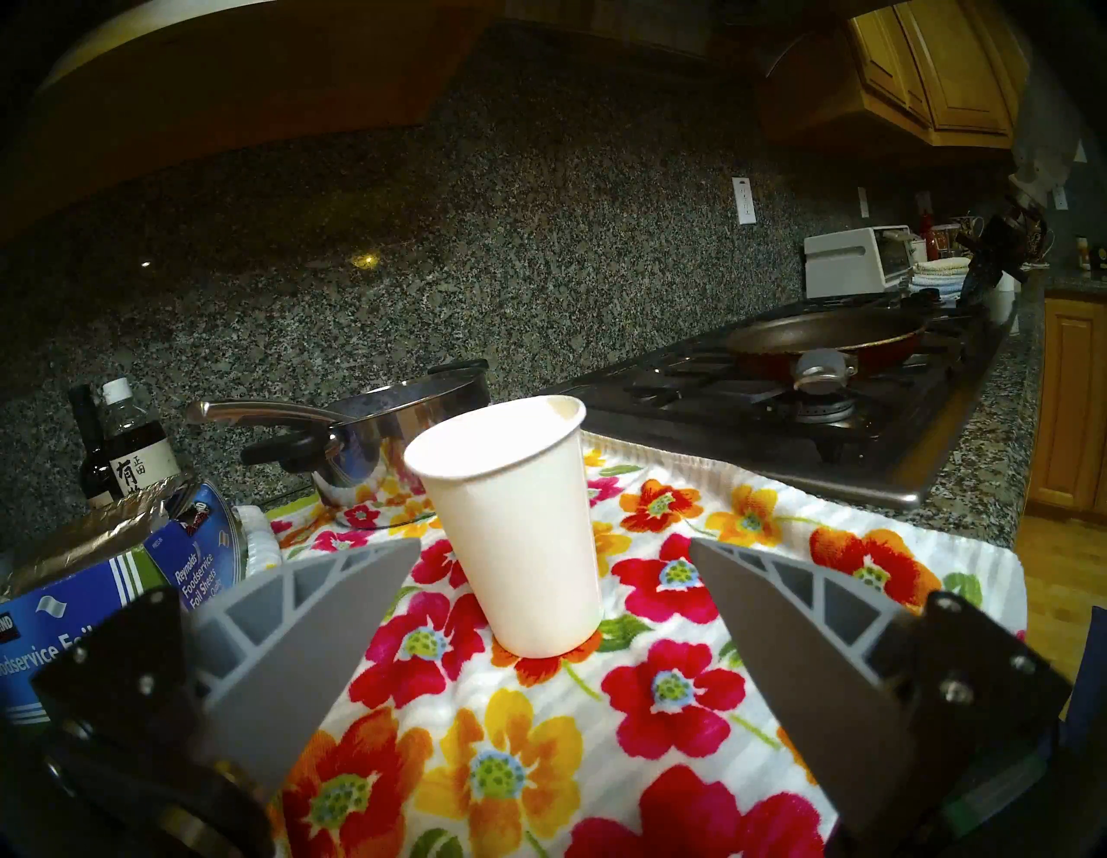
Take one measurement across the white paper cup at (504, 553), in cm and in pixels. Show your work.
True span: about 12.2 cm
Edge pixels: (492, 405), (512, 652)
Span in the image = sqrt((512 - 492)^2 + (652 - 405)^2) = 248 px
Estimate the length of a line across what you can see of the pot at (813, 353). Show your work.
True span: about 16.2 cm
Edge pixels: (741, 366), (921, 335)
Span in the image = sqrt((921 - 741)^2 + (366 - 335)^2) = 183 px
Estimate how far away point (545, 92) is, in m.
0.654
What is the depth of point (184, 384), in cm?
45.7
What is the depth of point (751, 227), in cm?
98.2
